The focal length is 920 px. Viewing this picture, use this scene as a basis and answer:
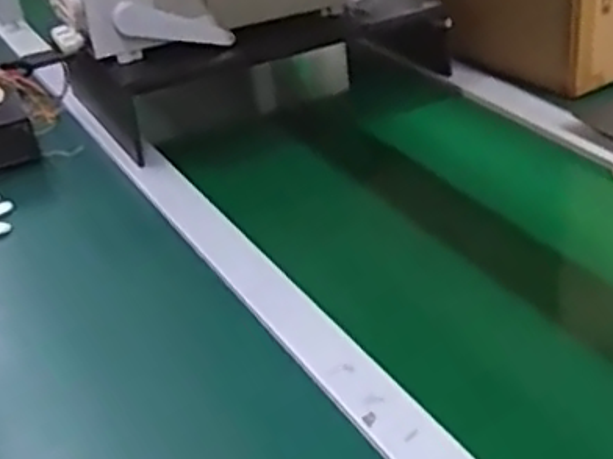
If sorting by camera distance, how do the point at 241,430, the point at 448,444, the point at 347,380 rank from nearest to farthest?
1. the point at 448,444
2. the point at 347,380
3. the point at 241,430

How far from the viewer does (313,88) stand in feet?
5.050

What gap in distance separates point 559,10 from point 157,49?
0.489 metres

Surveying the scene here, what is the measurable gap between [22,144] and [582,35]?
2.258 ft

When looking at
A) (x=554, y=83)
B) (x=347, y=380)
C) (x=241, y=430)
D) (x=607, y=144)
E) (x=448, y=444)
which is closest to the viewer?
(x=448, y=444)

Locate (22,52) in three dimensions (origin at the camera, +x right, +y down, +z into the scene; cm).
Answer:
(-43.9, -27.5, 148.3)

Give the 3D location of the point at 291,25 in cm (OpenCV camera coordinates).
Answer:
(-1.8, -25.3, 115.6)

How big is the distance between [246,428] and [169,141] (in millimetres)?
644

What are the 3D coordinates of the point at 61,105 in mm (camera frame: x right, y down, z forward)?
(-316, -161, 1233)

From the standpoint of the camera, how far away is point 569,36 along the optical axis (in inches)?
44.38

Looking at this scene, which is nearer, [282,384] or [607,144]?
[282,384]

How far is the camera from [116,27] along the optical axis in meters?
1.061

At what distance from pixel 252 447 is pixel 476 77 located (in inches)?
25.09

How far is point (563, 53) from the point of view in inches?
45.01

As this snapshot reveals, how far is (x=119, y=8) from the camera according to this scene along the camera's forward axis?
1.057m

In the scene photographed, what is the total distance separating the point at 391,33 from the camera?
122.6 cm

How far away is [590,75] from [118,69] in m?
0.576

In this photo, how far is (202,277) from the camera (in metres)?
0.923

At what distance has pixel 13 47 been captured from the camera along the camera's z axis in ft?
4.849

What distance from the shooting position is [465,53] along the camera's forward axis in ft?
4.114

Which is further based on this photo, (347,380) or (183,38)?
(183,38)

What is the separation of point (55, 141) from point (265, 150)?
0.264 meters

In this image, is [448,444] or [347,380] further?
[347,380]
